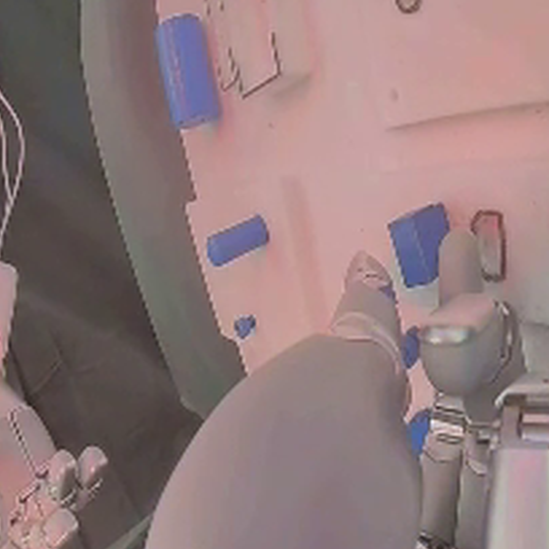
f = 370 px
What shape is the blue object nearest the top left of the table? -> It is a long, rounded shape like a cylinder.
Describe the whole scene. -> Several blue objects are spread over a pale pinkish table with a curved edge, and a dark area lies beyond it on the left. Grey robotic parts reach in from the bottom and right, and more mechanical parts show in the bottom left corner.
The surface at 275,343 is how far from the camera? -> 11.0in.
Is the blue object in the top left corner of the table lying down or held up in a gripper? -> It is lying on the table.
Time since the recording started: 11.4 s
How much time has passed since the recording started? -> 11.4 s have passed since the recording started.
